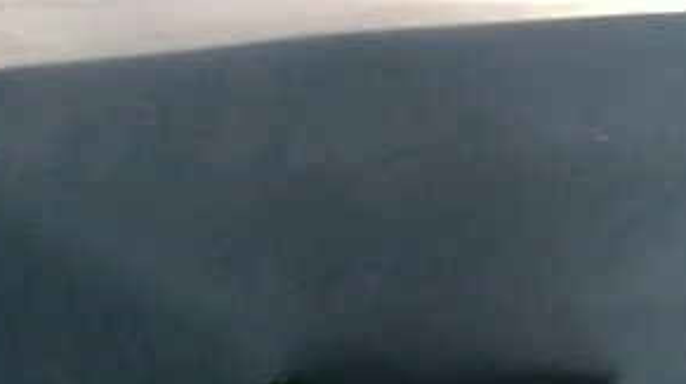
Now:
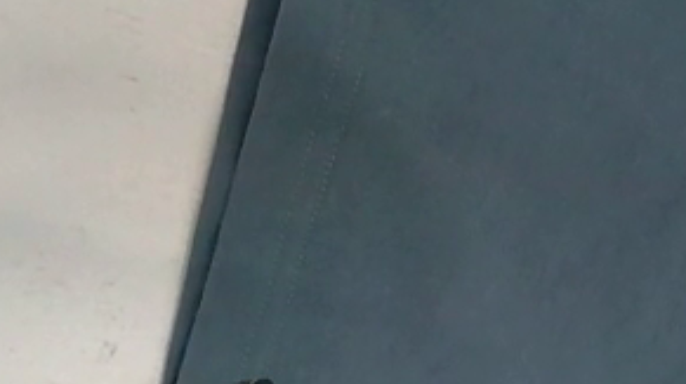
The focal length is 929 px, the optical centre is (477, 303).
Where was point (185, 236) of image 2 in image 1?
out of view
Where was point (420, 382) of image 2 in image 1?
out of view
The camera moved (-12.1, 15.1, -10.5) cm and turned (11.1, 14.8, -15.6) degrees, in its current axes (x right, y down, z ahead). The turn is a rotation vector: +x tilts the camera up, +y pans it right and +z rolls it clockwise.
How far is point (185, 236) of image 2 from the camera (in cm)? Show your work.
Same point in image 1: out of view, so can't triangulate
Estimated depth ≈ 23.1 cm
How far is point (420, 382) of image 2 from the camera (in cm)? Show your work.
Same point in image 1: out of view, so can't triangulate
Estimated depth ≈ 25.1 cm
